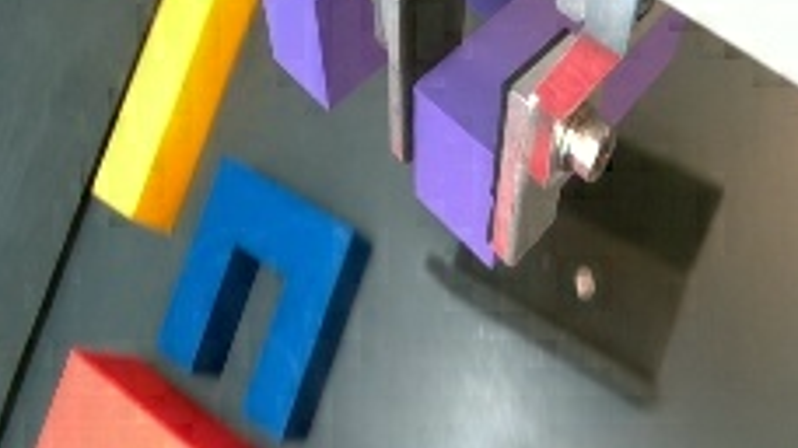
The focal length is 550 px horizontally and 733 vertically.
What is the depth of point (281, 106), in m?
0.371
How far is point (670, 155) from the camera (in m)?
0.303
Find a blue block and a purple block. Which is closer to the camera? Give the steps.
Blue block: at (250, 222), depth ≈ 33.1 cm
Purple block: at (320, 8), depth ≈ 16.9 cm
Compare the depths: 16.9 < 33.1
Closer: purple block
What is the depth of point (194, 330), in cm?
33.2
